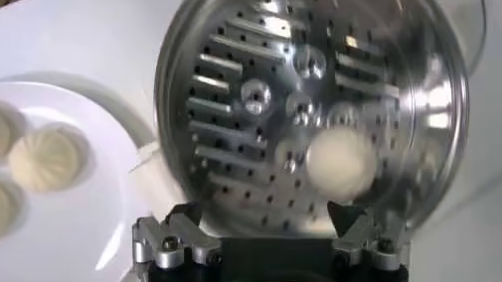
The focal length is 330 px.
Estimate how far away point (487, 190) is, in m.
0.585
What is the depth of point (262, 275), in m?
0.137
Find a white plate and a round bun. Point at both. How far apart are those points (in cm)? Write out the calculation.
White plate: at (54, 266), depth ~ 43.4 cm
Round bun: at (45, 153), depth ~ 39.9 cm
Gap across the image ~ 15.5 cm
Depth gap = 43.4 - 39.9 = 3.5 cm
Straight-line distance = sqrt(gap across the image**2 + depth gap**2) = sqrt(15.5**2 + 3.5**2) = 15.9 cm
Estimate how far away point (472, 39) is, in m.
0.592
